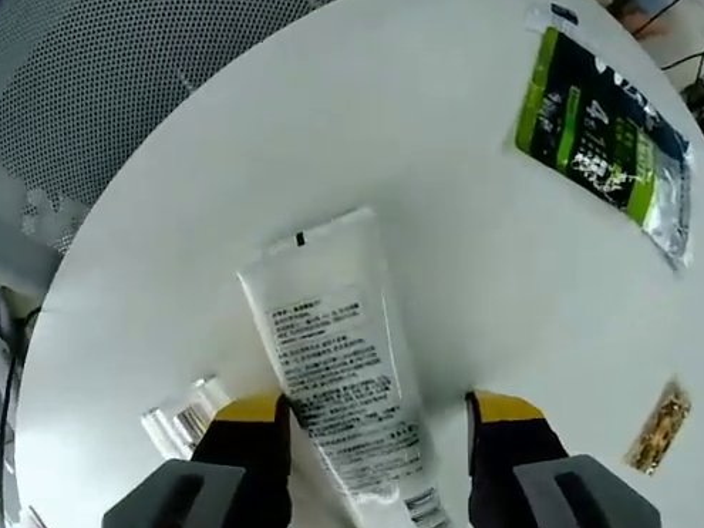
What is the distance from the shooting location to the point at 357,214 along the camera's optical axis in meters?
0.123

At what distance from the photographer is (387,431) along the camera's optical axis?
0.102m

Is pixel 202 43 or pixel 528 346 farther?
pixel 202 43

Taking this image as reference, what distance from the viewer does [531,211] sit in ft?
0.387

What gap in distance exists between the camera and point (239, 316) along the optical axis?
0.128 m

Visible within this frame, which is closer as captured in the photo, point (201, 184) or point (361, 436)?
point (361, 436)

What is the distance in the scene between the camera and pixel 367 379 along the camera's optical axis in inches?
4.14

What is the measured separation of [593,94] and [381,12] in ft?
0.450

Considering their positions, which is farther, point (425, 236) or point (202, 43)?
point (202, 43)

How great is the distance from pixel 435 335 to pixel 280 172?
9.8 centimetres

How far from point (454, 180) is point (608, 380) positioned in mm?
136

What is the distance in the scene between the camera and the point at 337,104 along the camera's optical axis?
0.129m

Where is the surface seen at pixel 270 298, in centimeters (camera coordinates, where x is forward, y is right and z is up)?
(11.4, -3.2, -1.3)

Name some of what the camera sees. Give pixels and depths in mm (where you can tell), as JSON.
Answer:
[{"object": "white tube", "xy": [343, 377], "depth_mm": 105}, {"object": "small gold packet", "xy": [660, 429]}, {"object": "green packet", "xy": [605, 135], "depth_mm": 112}]

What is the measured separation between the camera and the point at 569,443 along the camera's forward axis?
0.108 m

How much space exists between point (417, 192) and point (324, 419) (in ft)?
0.326

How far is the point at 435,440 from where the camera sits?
0.117 meters

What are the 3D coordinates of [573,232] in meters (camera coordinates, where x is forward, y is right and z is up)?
(0.115, 0.105, 0.015)
